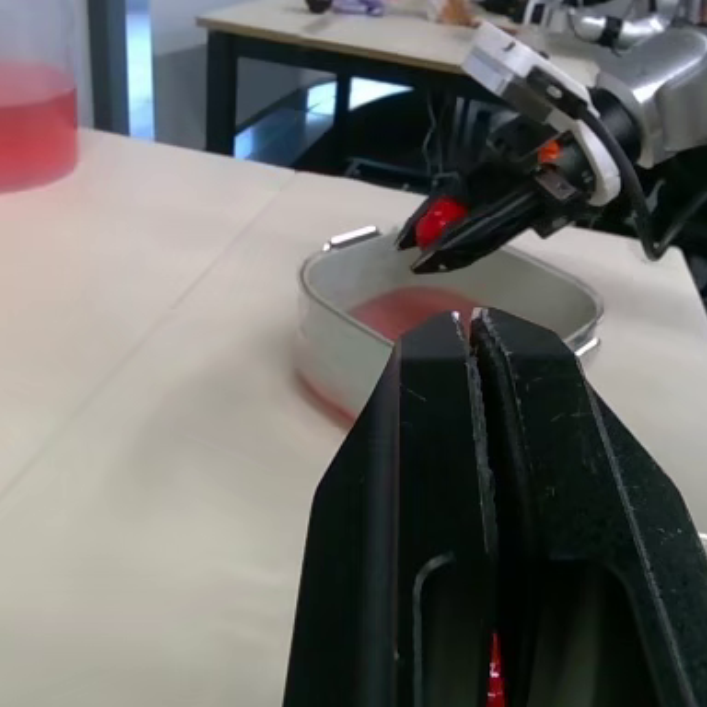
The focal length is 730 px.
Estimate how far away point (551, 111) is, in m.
0.341
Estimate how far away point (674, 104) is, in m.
0.367
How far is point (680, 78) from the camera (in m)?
0.364
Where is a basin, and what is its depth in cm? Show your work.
Position in the image: (334, 323)
Opposite edges: (297, 338), (563, 272)
Apparent size = sqrt((563 - 297)^2 + (338 - 272)^2) = 274 px
Actual size ≈ 14.8 cm
Distance = focal length * actual size / apparent size = 730 * 14.8 / 274 = 39.4 cm
